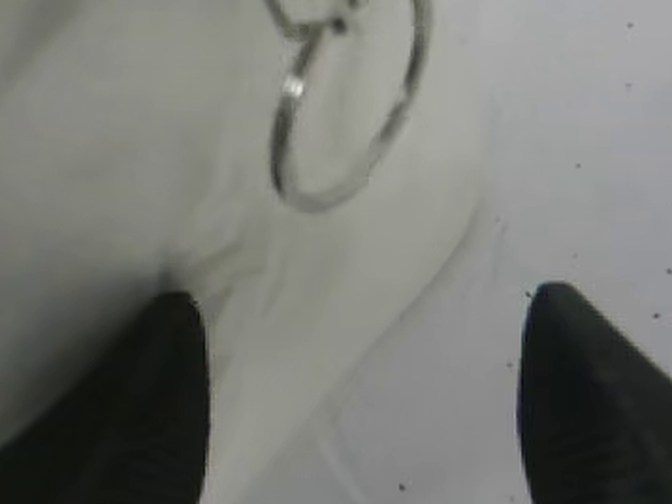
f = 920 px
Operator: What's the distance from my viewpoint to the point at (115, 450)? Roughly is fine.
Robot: approx. 9 cm
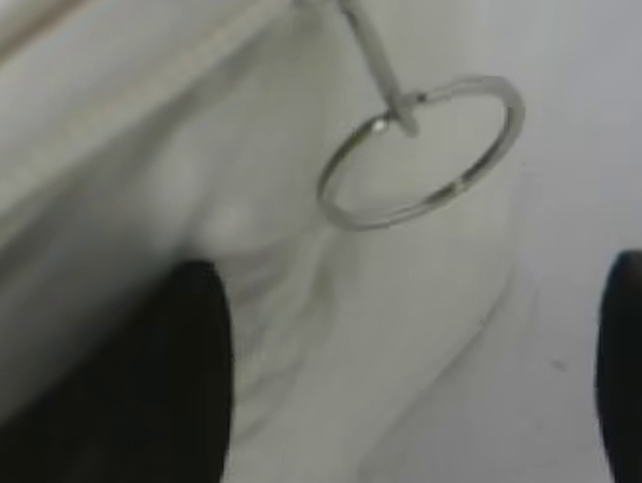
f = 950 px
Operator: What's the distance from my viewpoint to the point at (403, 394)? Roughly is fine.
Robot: approx. 17 cm
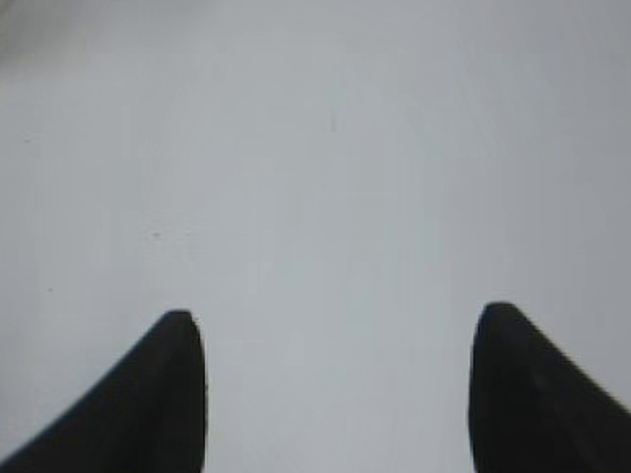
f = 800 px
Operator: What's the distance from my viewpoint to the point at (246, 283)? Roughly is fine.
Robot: approx. 37 cm
